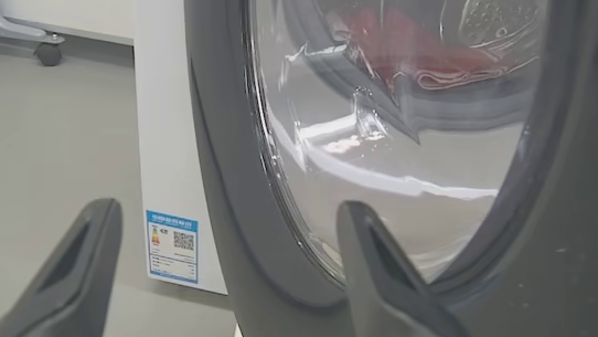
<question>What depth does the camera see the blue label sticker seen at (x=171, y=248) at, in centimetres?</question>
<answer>About 63.5 cm from the camera.</answer>
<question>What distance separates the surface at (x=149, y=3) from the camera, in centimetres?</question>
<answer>Depth: 47.6 cm.</answer>
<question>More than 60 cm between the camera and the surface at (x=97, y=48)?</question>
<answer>yes</answer>
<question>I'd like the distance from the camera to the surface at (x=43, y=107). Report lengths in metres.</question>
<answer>About 1.039 m.</answer>
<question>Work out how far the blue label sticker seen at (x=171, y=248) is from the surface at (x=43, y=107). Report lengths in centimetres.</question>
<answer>That's roughly 58.6 cm.</answer>
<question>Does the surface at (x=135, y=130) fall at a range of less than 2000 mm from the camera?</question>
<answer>yes</answer>
